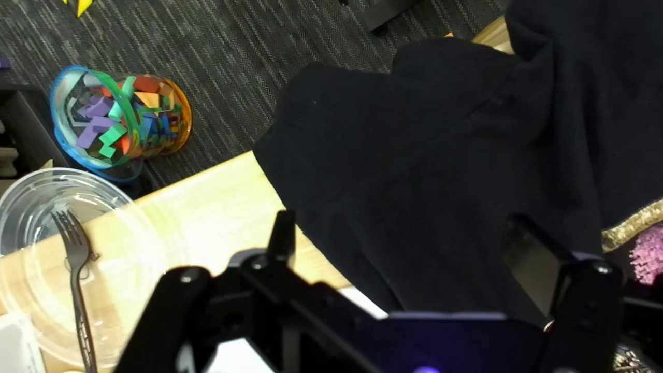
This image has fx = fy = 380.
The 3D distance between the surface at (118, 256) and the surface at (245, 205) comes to 13.7 centimetres.
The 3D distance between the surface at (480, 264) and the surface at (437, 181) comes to 6.1 centimetres.
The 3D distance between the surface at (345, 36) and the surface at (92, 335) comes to 107.3 centimetres.
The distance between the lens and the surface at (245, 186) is 30.9 centimetres.
